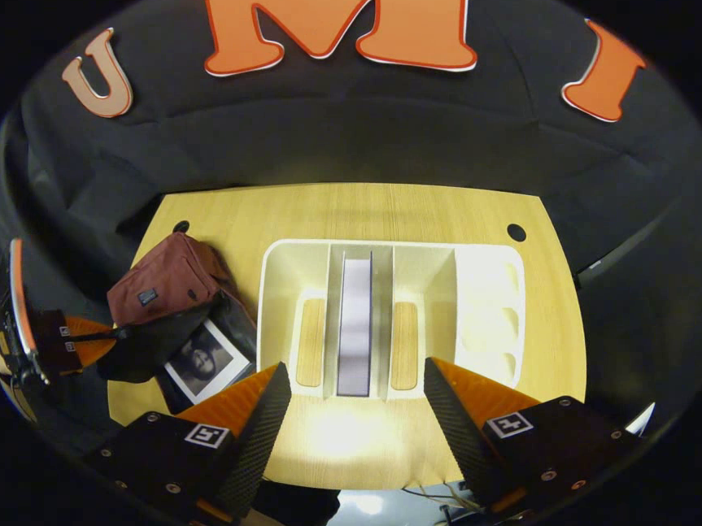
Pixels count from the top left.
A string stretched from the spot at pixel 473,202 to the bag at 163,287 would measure 72.4 cm.
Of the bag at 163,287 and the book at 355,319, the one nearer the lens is the book.
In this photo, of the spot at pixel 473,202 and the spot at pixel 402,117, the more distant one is the spot at pixel 473,202.
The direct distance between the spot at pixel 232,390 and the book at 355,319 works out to 14.0 cm.
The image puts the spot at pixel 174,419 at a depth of 6.3 cm.
